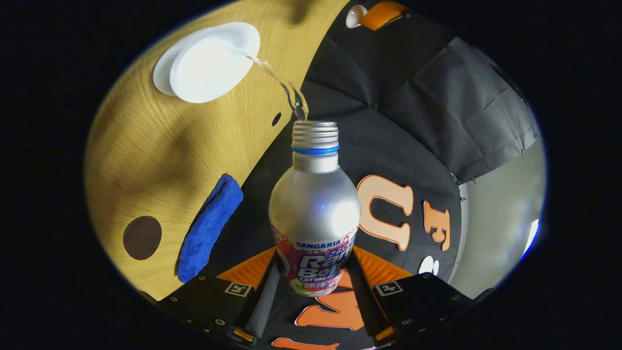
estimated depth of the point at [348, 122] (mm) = 676
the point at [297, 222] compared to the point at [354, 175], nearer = point at [297, 222]
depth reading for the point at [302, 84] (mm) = 688
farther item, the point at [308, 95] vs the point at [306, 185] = point at [308, 95]
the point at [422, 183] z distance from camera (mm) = 627
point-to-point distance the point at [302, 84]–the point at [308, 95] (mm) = 99
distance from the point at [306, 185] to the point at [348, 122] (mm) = 716
